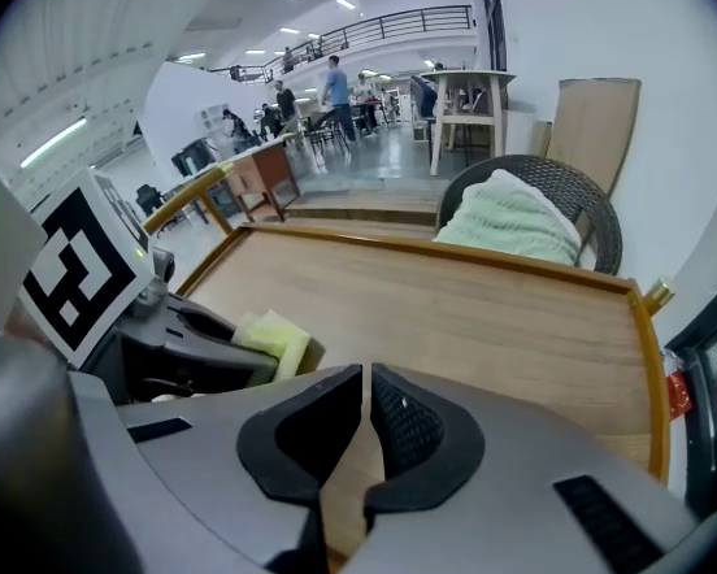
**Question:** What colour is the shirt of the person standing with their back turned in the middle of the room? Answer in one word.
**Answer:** Blue

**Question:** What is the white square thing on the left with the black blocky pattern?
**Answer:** A printed fiducial marker

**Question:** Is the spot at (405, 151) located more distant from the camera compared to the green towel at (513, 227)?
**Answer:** yes

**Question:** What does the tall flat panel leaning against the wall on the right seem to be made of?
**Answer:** It seems to be made of cardboard.

